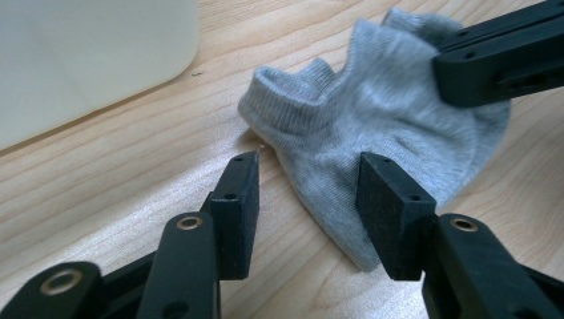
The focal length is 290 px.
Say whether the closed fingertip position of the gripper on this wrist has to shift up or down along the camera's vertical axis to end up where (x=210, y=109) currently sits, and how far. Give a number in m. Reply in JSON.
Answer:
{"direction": "up", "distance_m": 0.029}

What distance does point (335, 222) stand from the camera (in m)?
0.09

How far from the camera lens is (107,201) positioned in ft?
0.33

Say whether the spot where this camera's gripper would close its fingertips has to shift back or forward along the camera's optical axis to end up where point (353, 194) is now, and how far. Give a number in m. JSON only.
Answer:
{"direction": "back", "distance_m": 0.018}

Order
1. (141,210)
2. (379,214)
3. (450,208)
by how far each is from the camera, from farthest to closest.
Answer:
(450,208) → (141,210) → (379,214)

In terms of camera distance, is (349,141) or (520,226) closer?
(349,141)

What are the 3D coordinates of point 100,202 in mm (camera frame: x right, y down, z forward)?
(-64, 15, 101)

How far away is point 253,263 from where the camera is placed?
10.1cm

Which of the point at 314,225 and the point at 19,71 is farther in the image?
the point at 314,225

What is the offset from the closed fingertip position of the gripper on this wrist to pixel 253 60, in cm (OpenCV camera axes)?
(-2.4, -5.6, 2.9)

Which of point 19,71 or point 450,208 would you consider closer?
point 19,71

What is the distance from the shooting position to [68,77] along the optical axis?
92 mm

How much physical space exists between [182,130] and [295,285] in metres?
0.07

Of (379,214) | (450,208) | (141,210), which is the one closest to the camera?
(379,214)

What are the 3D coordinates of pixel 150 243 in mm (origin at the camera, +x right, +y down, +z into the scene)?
(-45, 29, 98)

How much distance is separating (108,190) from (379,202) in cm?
9.2

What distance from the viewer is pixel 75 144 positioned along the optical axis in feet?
0.35

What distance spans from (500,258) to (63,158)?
13.3 cm

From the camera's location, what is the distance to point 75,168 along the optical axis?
0.10m

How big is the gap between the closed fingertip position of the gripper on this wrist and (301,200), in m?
0.009

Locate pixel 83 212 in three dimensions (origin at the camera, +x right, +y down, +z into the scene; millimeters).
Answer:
(-68, 18, 98)

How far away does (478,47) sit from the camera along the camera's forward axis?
0.288 feet

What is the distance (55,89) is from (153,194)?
0.05 metres

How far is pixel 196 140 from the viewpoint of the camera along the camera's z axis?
118 millimetres

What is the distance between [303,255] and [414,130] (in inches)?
2.33

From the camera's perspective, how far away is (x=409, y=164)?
0.10 m

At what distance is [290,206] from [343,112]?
1.67 inches
